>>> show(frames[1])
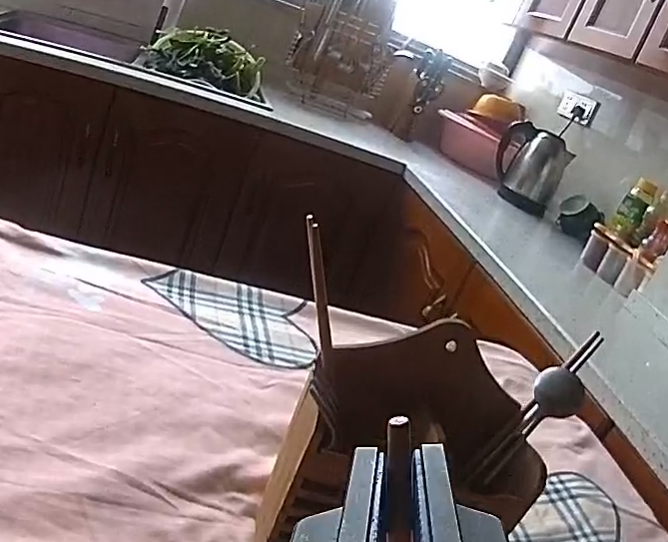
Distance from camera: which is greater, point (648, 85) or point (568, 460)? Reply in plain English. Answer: The more distant is point (648, 85).
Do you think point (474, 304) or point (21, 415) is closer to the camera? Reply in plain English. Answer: That would be point (21, 415).
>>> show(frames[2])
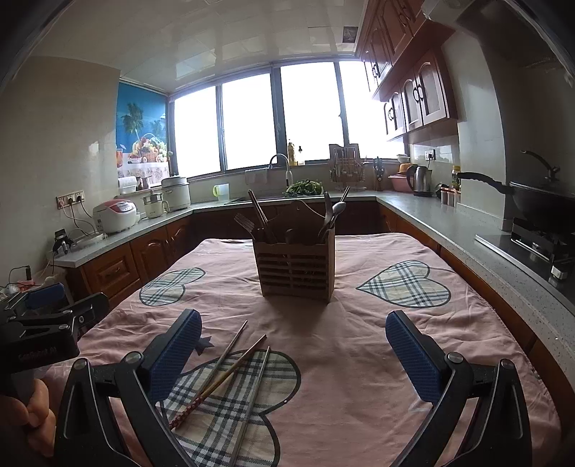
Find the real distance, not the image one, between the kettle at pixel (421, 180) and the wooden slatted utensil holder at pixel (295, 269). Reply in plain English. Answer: Looks like 142.6 cm.
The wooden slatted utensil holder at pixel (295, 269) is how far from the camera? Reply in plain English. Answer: Somewhere near 41.2 cm.
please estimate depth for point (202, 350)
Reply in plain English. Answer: Estimated at 29.7 cm.
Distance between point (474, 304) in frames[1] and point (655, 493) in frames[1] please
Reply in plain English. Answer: Roughly 53.4 cm.
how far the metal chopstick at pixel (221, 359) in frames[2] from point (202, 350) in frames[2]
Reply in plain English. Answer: Around 4.2 cm, point to point.
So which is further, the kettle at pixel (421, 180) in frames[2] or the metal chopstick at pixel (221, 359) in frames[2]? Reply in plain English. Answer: The kettle sits farther back.
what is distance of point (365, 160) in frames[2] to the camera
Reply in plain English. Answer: Its depth is about 174.1 cm.
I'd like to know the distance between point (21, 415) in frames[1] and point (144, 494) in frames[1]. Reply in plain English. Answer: Close to 10.9 cm.
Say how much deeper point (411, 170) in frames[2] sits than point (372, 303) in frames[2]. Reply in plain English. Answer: 103.7 cm.
